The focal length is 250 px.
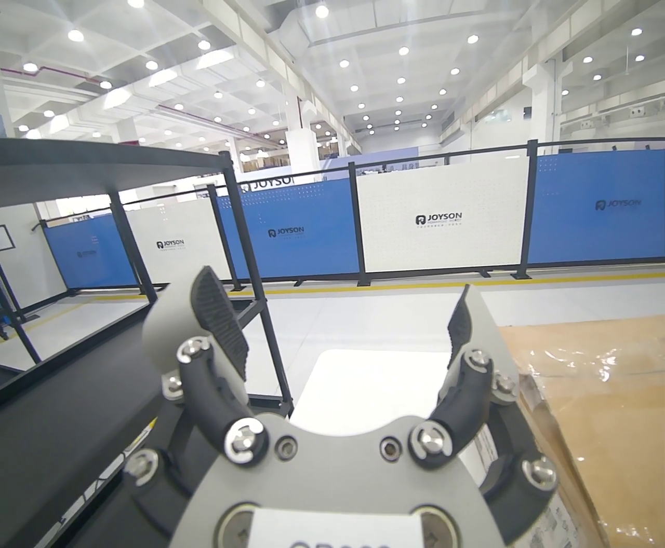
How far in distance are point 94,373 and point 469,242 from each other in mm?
2585

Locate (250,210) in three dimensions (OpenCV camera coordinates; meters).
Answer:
(-0.908, -0.660, 2.555)

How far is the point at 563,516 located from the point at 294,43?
4.79m

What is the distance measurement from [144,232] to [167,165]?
3.20 metres

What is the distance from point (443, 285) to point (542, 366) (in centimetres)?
234.6

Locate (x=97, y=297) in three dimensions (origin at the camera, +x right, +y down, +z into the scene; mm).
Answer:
(-3377, 325, 3304)

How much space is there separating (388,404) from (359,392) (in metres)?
0.06

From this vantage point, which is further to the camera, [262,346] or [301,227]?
[301,227]

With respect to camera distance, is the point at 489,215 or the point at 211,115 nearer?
the point at 489,215

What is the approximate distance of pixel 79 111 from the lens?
3671 millimetres

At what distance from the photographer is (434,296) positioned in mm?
2234

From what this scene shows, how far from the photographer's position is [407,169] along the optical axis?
86.48 inches

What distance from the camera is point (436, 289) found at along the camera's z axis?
235.5 centimetres

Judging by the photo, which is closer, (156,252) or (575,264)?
(575,264)

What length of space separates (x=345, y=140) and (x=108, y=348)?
5591 millimetres

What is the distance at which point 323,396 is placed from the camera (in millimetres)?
454

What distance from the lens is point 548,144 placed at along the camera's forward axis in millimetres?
1919

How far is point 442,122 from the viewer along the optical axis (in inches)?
205.13

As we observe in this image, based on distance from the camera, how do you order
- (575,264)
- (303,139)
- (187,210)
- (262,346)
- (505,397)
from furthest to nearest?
(303,139) > (187,210) > (575,264) > (262,346) > (505,397)

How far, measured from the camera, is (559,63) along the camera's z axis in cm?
329.2

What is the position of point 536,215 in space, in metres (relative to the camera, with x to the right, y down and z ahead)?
(1.740, -0.522, 2.112)

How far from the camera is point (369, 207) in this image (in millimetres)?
2373

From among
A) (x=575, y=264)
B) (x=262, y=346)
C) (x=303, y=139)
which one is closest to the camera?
(x=262, y=346)
